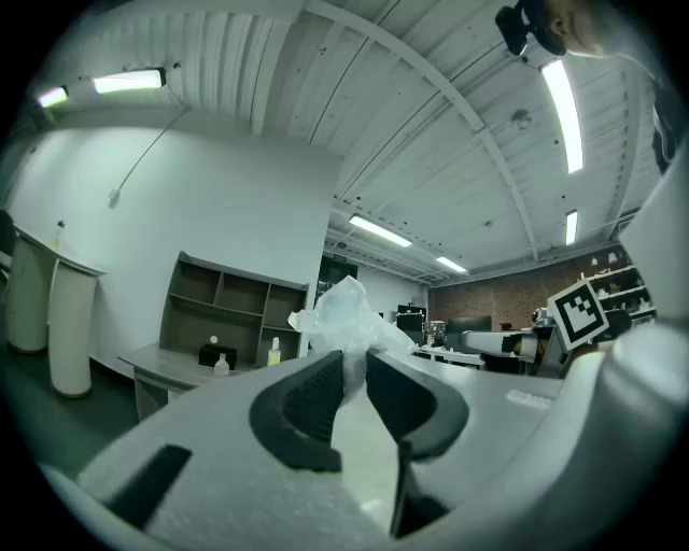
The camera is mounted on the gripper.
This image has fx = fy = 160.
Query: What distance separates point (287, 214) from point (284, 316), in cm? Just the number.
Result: 81.6
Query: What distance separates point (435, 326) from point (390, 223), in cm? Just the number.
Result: 197.8
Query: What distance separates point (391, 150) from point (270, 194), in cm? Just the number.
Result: 138.4
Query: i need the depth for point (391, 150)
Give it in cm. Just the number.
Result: 153.1
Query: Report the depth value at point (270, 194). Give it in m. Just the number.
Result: 1.210
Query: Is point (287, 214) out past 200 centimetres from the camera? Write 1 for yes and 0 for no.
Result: 0
